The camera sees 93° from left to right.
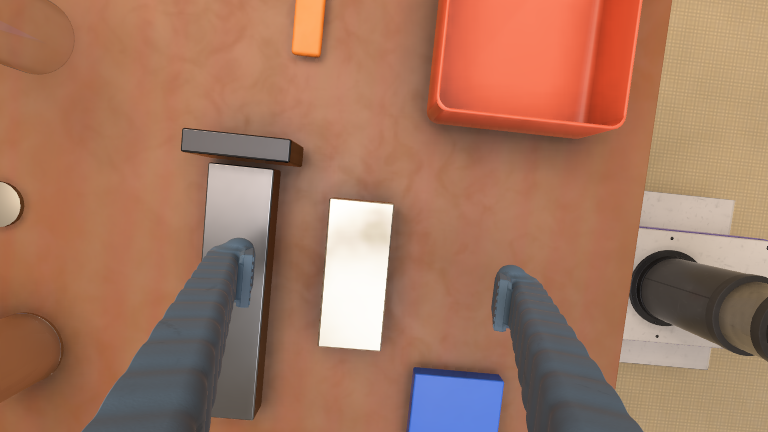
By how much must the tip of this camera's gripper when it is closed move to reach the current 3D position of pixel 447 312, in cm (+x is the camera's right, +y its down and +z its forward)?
(7.2, 4.6, 7.2)

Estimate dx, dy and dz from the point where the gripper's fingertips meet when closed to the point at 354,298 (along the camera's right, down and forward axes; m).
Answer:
(-0.020, 0.024, 0.038)

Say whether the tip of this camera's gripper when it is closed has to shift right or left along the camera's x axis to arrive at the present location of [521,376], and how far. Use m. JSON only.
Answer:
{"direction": "right", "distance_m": 0.072}

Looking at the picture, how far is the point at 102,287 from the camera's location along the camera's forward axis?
360 millimetres

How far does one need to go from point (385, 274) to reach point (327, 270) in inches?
2.10

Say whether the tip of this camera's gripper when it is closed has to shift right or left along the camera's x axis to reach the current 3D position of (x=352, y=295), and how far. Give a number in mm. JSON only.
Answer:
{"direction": "left", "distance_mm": 22}

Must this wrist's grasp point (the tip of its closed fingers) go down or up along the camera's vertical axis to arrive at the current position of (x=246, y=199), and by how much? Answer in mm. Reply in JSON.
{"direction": "up", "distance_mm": 67}

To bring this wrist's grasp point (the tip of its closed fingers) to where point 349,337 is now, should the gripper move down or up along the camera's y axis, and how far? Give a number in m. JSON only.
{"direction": "down", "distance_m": 0.061}

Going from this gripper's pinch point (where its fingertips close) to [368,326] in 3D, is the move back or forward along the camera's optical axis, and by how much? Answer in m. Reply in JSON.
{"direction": "forward", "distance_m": 0.040}

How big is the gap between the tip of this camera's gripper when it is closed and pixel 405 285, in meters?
0.077

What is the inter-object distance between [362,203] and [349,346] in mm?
134

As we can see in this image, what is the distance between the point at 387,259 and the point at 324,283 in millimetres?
62

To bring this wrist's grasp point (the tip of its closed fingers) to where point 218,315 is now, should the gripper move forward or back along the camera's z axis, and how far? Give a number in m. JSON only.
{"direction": "back", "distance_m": 0.152}

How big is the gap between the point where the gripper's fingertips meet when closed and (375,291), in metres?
0.042

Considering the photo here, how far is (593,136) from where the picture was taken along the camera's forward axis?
1.191 feet

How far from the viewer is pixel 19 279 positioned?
0.357 metres

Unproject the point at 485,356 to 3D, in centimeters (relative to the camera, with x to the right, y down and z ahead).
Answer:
(10.5, 14.5, 37.5)

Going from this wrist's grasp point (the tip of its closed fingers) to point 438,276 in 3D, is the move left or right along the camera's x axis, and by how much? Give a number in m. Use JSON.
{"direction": "right", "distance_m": 0.062}

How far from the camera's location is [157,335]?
0.396 feet

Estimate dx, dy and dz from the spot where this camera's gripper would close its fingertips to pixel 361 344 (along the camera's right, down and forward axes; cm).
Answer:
(-1.4, 6.8, 4.1)
